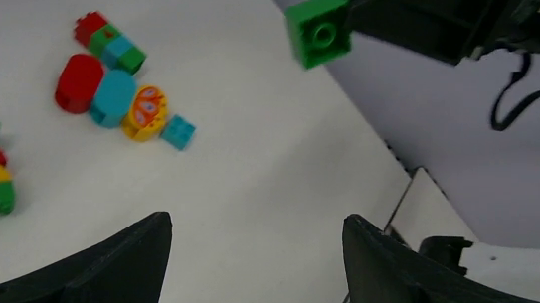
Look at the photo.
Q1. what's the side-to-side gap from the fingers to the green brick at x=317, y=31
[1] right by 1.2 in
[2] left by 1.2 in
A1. 1

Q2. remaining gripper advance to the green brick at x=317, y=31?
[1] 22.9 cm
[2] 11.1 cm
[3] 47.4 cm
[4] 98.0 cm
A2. 2

